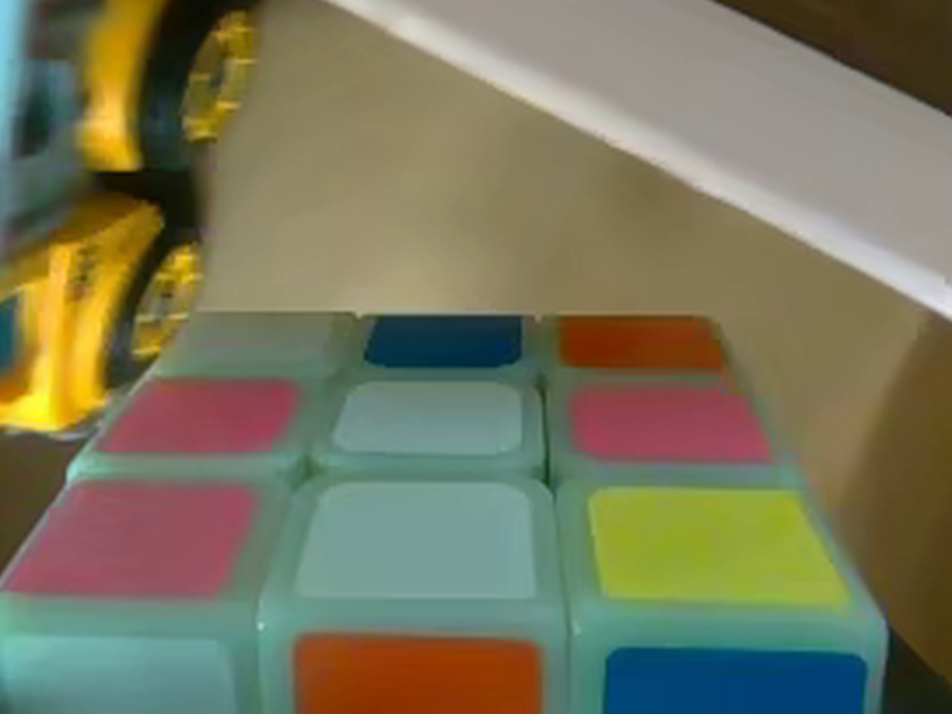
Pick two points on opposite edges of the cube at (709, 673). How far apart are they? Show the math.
Actual size ≈ 1.9 cm
Edge pixels: (575, 673), (880, 673)
Size in the image = 880 - 575 = 305 px
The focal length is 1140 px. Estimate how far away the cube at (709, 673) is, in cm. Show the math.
Distance from the camera = focal length · actual size / size in the image = 1140 · 1.9 / 305 = 7.1 cm
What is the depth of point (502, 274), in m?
0.204
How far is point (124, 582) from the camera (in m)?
0.073
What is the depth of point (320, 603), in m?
0.070
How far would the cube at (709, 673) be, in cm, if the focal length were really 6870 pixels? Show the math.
Distance from the camera = focal length · actual size / size in the image = 6870 · 1.9 / 305 = 42.8 cm
